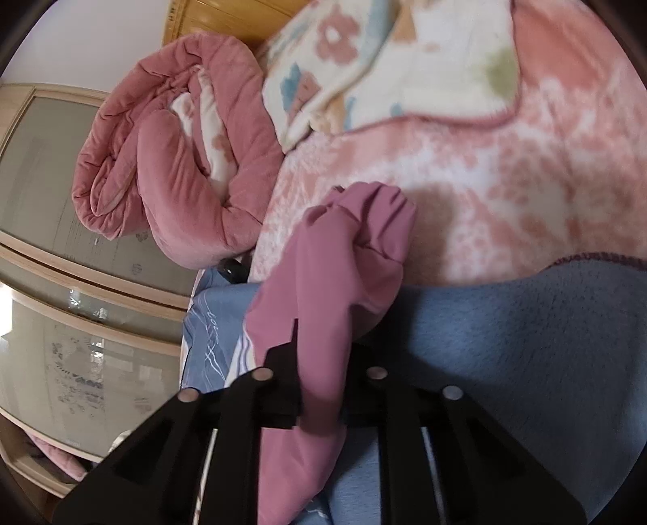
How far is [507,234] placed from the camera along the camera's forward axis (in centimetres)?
8.1

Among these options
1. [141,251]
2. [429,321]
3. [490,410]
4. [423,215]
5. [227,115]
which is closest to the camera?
[490,410]

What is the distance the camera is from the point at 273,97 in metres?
0.35

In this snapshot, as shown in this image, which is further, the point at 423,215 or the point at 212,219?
the point at 212,219

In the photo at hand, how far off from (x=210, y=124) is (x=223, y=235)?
0.755 feet

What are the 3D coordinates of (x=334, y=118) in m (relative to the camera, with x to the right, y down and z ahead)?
(0.016, -0.162, 0.249)

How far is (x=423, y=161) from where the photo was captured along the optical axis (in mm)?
132

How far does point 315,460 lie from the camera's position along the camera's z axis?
3.18 inches

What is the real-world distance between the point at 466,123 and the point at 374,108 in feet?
0.32

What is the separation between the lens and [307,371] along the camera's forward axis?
0.258 feet

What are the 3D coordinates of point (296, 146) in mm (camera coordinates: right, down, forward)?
(-35, -173, 345)

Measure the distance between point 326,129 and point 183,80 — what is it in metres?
0.44

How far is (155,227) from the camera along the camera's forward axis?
0.44 meters

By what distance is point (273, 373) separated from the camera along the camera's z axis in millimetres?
79

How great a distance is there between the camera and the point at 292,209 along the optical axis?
0.950 feet

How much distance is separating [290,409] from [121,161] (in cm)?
65.7

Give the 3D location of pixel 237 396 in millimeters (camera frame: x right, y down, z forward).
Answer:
(-25, 41, 65)

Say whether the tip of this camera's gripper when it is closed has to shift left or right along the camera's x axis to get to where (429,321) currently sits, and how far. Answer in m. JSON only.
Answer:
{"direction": "right", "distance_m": 0.045}

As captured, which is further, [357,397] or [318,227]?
[318,227]

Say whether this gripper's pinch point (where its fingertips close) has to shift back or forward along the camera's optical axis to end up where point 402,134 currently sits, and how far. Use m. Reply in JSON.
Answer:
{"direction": "forward", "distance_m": 0.024}

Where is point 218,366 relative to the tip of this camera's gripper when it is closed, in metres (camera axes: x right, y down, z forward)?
(-0.163, 0.131, 0.221)

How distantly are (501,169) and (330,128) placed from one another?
0.711 ft

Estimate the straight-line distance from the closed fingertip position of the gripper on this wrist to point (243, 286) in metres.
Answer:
0.20

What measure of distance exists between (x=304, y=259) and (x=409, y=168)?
98mm

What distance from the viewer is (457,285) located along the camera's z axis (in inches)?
3.83

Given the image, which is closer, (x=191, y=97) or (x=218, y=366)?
(x=218, y=366)

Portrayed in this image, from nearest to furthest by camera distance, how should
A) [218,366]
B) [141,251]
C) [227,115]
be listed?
1. [218,366]
2. [227,115]
3. [141,251]
